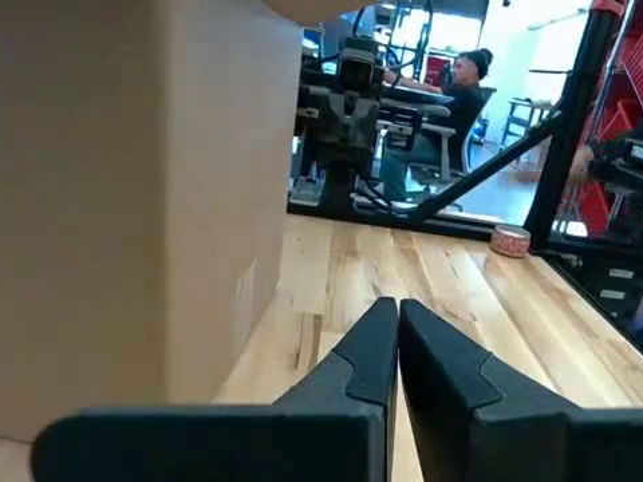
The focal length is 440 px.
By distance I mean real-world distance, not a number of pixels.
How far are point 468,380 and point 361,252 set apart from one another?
0.537 metres

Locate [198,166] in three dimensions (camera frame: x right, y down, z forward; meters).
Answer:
(-0.064, -0.039, 0.237)

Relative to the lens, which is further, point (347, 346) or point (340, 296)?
point (340, 296)

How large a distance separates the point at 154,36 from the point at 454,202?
0.646 metres

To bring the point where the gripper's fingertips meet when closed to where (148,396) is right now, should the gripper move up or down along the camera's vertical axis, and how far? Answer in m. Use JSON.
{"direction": "down", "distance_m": 0.068}

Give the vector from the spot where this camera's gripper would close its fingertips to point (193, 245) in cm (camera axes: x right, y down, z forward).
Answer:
(-9.0, -1.7, 13.8)

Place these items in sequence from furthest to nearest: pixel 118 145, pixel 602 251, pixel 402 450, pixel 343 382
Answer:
pixel 602 251
pixel 402 450
pixel 118 145
pixel 343 382

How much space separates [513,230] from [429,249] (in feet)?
0.518

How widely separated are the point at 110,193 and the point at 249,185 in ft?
0.410

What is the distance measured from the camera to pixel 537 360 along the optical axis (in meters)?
0.407

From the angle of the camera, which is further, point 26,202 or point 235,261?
point 235,261

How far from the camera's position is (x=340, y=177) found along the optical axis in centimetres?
71.6

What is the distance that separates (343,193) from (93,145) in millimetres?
535

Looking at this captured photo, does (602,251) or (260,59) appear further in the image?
(602,251)

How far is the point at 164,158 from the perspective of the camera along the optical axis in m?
0.204

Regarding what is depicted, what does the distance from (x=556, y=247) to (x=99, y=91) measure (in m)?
0.753

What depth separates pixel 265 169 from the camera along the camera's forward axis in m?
0.356

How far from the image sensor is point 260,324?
412 mm

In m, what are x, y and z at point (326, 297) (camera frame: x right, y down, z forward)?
(0.006, 0.062, 0.472)

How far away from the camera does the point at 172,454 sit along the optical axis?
3.6 centimetres

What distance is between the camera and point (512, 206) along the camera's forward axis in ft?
2.436

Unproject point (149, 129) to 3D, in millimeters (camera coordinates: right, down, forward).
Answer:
(-75, -49, 198)

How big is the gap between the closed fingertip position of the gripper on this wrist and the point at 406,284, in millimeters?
430

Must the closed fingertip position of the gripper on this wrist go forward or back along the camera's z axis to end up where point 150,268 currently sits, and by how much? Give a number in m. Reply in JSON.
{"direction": "forward", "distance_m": 0.114}

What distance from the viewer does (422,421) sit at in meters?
0.081

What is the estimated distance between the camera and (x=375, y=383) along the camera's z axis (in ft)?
0.209

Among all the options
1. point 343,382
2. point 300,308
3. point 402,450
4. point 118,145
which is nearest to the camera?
point 343,382
